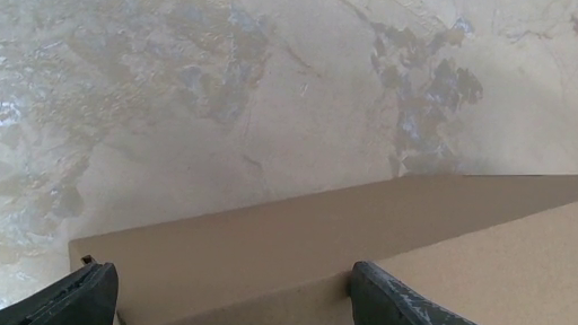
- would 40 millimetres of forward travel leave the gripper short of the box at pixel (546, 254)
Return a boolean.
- False
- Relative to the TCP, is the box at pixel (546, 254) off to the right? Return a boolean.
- True
